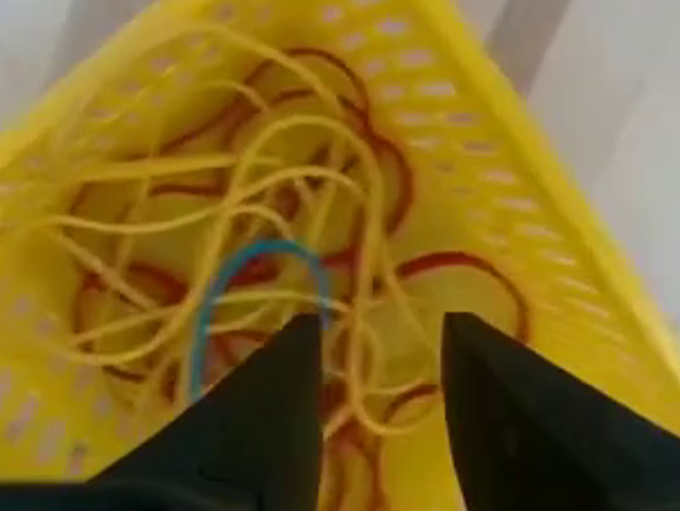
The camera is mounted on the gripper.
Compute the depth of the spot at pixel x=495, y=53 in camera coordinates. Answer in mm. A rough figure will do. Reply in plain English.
Its depth is about 176 millimetres.
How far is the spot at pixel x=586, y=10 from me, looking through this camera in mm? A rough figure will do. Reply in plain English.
It's 177 millimetres away.
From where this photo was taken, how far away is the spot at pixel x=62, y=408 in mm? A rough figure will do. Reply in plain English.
It's roughly 163 millimetres from the lens.
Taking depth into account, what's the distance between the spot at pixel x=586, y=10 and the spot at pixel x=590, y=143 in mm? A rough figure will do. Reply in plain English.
Roughly 33 millimetres in a straight line.
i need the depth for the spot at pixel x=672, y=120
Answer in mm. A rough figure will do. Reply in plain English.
The depth is 189 millimetres.
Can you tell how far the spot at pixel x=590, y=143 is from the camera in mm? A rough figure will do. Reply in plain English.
Depth: 187 millimetres.
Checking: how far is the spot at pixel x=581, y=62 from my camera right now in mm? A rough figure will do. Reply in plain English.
It's about 181 millimetres away.
